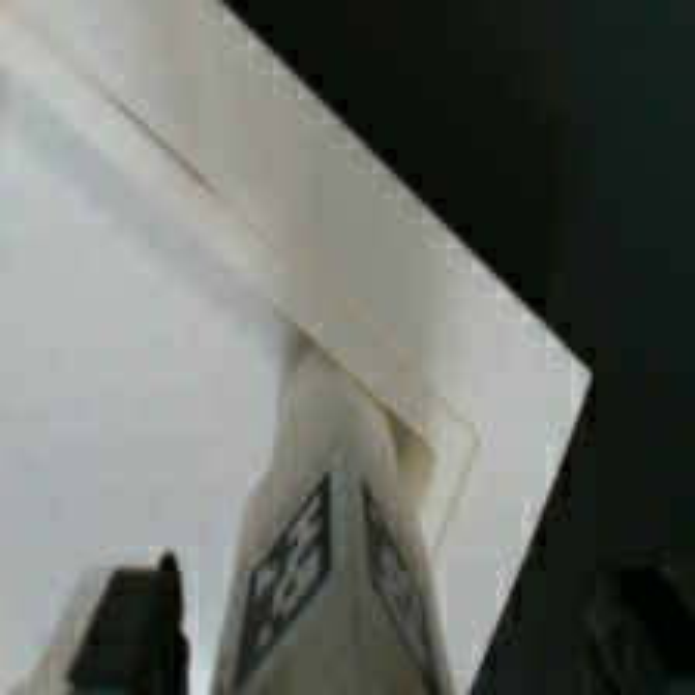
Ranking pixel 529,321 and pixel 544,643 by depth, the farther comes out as pixel 544,643.
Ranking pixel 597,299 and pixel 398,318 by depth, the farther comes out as pixel 597,299.
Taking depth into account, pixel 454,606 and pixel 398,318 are 1.8 inches apart.
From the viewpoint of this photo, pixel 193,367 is 5.5 inches away.
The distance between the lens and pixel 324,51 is 5.1 inches.
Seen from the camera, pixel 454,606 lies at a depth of 4.9 inches.
